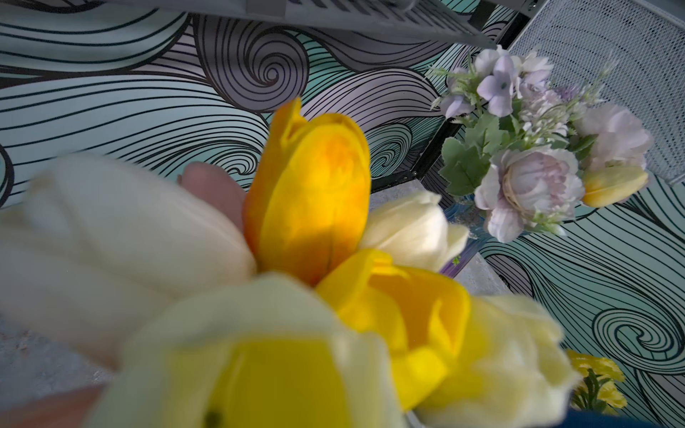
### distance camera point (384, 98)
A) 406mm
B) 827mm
A)

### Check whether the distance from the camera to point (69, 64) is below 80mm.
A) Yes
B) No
B)

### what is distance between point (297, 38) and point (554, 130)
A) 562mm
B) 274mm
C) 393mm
B)

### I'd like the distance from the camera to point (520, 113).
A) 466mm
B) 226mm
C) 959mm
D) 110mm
B)

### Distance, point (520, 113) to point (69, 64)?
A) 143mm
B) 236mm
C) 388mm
C)

